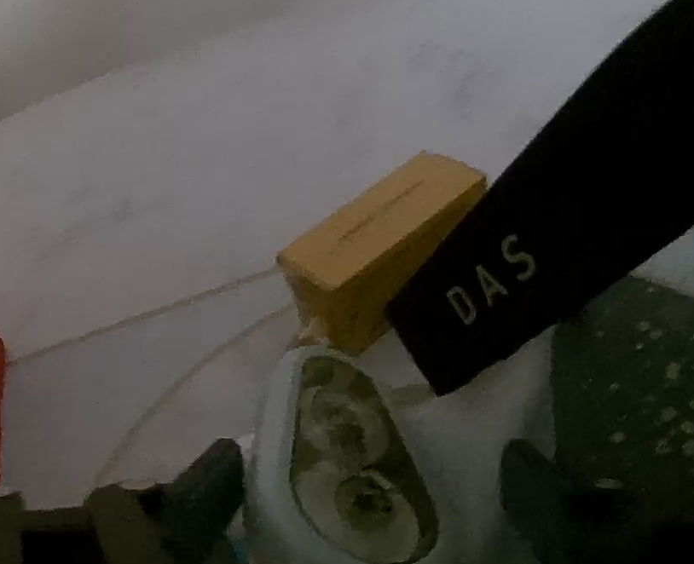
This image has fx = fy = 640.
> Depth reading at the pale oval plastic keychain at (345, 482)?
~14.2 cm
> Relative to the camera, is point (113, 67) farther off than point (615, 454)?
yes
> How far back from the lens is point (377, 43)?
~38.5 cm
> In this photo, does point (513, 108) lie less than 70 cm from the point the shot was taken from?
yes
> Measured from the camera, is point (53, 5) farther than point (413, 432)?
yes
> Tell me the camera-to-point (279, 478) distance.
~13.5 cm
